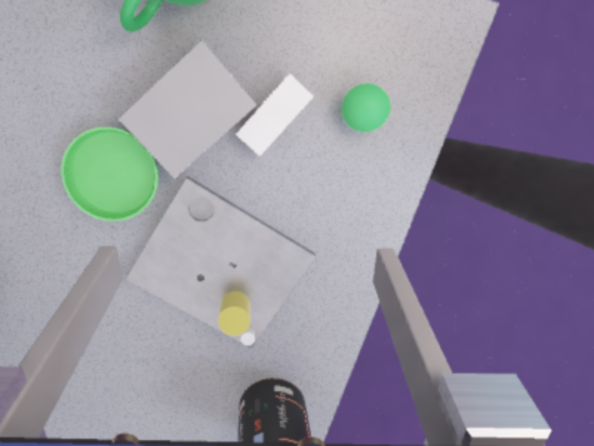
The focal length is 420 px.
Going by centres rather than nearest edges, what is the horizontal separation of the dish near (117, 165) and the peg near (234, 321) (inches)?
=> 6.9 inches.
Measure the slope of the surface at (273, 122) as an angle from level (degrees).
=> 0°.
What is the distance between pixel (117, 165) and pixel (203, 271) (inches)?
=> 5.2 inches.
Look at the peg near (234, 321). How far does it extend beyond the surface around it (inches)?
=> 1.3 inches.
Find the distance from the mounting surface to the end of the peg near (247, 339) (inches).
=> 0.4 inches.
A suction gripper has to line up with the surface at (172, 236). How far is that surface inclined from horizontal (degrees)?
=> 0°.
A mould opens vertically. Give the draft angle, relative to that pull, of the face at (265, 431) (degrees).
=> 0°.
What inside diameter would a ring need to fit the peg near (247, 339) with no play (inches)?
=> 0.6 inches.
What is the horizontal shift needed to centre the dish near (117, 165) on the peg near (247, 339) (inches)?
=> 8.3 inches.
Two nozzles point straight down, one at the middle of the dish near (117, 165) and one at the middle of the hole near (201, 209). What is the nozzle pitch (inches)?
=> 3.5 inches.
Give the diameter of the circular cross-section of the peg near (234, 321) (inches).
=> 1.2 inches.
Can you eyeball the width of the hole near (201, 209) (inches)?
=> 1.0 inches.
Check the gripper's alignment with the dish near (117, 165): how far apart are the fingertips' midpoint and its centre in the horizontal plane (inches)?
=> 5.1 inches.
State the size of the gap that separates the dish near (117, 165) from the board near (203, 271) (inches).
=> 0.7 inches.
